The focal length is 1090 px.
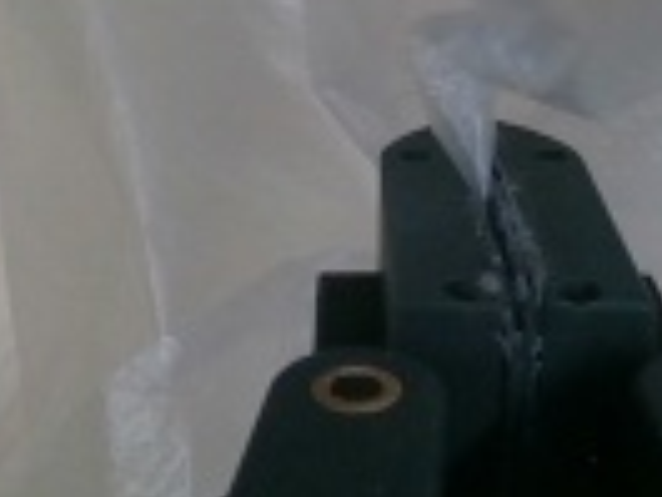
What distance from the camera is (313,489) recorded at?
0.065 meters

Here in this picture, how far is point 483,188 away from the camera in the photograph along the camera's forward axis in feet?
0.334

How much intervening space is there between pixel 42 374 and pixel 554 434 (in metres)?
0.125

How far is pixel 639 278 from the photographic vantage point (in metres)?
0.083

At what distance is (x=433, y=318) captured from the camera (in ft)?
0.263

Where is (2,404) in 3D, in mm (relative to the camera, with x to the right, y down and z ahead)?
(-55, 26, 187)

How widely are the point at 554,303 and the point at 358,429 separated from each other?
18mm

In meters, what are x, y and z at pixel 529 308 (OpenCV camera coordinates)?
(0.015, 0.004, 0.083)

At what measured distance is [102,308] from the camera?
0.610 feet

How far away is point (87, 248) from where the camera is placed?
0.187 m

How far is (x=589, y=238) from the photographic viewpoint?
0.088 meters

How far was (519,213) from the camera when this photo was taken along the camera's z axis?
93 mm

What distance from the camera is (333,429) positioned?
7.0 cm

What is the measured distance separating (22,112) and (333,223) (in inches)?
2.31

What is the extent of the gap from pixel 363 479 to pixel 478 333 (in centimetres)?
1.9

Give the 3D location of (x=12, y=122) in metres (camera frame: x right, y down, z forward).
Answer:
(-0.056, -0.022, 0.192)

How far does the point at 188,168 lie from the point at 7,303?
0.039 metres
